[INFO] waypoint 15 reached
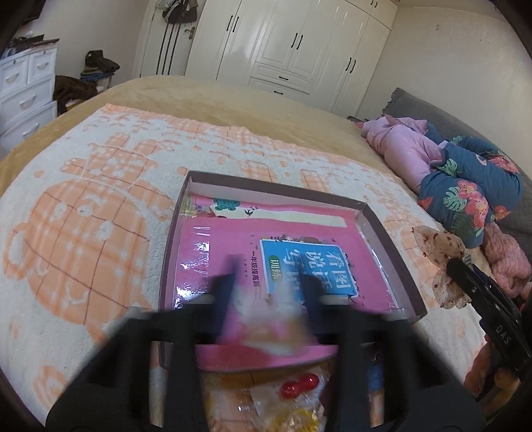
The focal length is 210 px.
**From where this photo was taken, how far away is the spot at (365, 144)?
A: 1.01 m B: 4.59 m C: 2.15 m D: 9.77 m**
A

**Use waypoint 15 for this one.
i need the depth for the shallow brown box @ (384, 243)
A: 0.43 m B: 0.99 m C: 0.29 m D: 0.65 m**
C

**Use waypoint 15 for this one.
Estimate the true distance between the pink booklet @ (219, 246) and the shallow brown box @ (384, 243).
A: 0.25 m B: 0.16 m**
A

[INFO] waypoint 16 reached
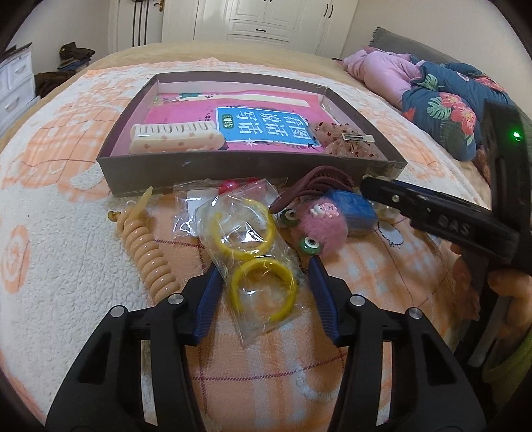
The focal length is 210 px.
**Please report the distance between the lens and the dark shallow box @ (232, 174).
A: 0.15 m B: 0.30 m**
A

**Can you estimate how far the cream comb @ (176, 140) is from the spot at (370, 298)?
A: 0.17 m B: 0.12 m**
A

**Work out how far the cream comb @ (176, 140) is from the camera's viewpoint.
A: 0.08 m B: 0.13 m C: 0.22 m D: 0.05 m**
B

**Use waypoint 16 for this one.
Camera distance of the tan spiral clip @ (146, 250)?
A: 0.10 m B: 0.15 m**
A

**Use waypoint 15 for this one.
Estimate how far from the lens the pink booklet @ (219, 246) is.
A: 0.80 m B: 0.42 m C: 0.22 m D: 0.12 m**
C

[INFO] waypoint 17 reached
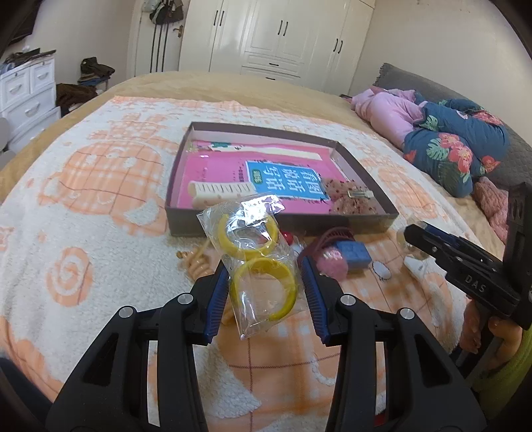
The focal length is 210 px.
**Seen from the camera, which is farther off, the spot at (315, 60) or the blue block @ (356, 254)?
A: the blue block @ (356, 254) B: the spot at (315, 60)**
B

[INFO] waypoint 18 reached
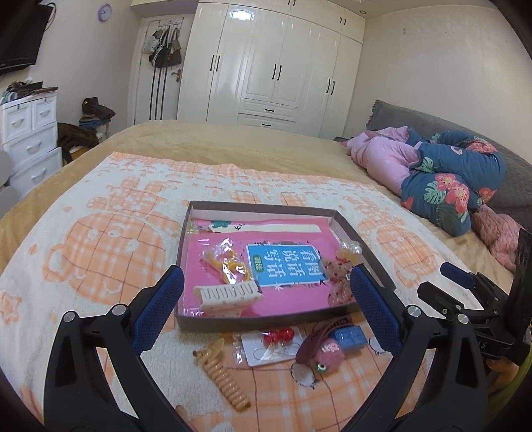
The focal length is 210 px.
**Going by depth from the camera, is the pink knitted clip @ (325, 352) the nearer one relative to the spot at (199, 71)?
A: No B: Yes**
B

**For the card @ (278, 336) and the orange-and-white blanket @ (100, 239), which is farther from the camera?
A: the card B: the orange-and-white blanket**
B

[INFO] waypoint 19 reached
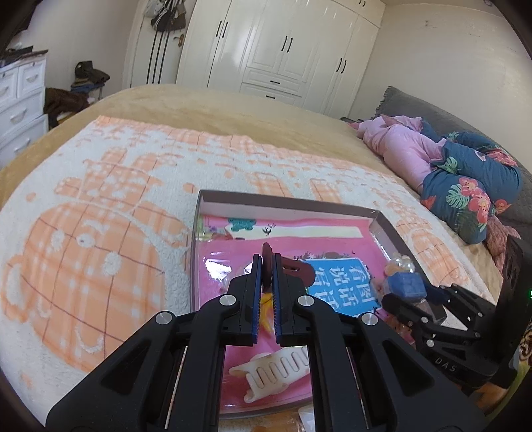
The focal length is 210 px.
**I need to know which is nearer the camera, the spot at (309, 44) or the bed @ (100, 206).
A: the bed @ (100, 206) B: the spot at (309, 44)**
A

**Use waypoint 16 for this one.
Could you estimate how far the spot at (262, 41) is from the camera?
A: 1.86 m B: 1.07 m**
A

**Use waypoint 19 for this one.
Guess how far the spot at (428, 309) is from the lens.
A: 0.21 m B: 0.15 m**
B

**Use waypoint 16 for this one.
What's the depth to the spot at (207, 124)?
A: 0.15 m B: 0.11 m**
A

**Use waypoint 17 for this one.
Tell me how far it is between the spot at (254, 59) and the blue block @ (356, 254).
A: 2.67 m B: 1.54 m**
A

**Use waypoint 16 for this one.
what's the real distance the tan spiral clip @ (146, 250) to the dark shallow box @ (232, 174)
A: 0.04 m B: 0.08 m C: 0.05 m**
B

